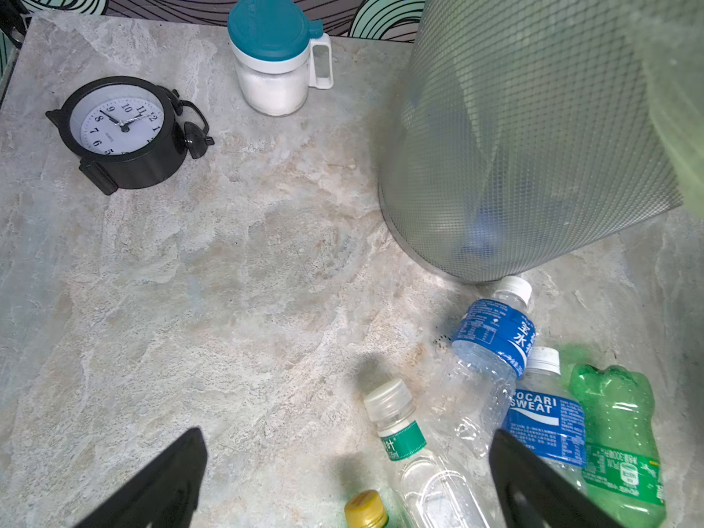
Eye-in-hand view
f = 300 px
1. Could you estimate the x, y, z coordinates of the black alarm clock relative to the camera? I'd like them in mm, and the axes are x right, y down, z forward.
(-240, -144, 308)
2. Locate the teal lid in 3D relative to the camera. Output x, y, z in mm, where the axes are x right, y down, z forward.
(-80, -234, 305)
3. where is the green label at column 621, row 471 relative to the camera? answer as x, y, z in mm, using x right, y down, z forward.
(225, 153, 242)
